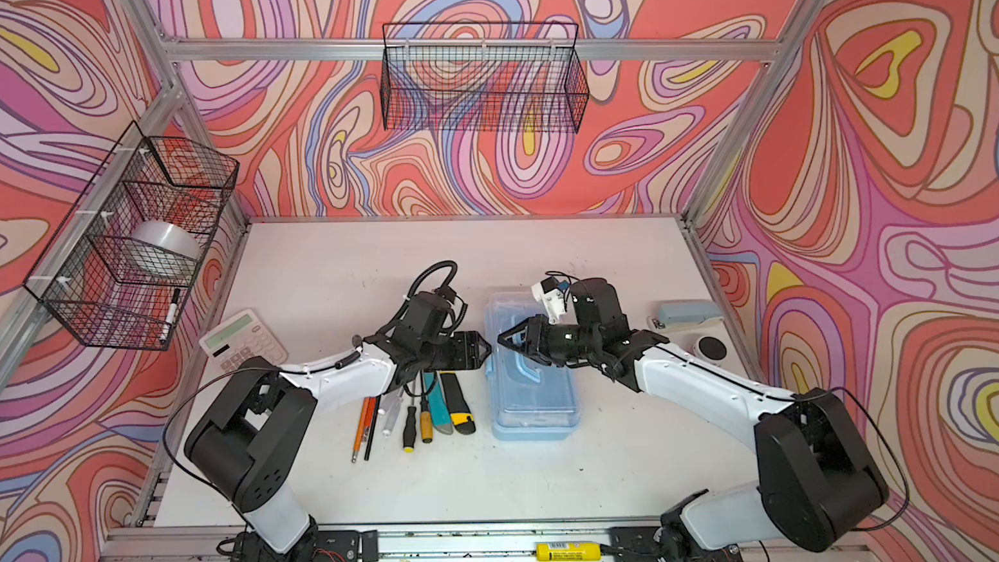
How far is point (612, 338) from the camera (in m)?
0.695
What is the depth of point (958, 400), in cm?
61.8
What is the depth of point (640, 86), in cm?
101.9
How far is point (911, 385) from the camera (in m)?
0.678
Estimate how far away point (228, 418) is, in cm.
47.6
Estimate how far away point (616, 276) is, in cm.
112.7
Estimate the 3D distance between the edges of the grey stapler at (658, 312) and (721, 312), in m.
0.142
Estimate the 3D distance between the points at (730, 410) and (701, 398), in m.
0.039
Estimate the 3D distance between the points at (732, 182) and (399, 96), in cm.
80.7
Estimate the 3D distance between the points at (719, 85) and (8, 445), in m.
1.360
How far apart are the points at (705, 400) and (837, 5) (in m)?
0.773
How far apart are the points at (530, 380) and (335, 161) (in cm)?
69.9
